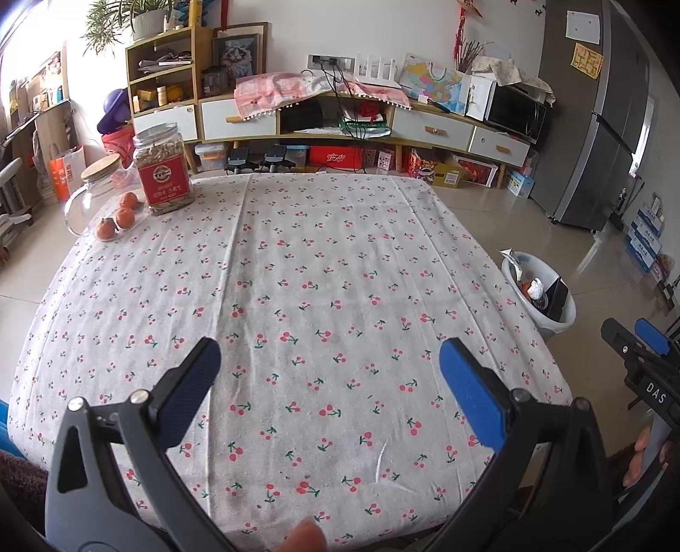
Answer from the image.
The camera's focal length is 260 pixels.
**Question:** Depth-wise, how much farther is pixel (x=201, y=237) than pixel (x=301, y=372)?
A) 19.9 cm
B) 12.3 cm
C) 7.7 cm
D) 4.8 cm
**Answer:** B)

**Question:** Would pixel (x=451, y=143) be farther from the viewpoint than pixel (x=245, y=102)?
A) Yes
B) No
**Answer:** A)

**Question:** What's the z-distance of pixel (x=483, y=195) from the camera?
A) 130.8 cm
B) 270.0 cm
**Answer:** A)

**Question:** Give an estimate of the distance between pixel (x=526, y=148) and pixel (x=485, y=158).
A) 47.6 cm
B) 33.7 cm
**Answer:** B)

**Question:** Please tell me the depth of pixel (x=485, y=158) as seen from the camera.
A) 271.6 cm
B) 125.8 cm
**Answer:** B)

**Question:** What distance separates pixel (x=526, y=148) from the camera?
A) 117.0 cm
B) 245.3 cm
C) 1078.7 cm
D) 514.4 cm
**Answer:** A)

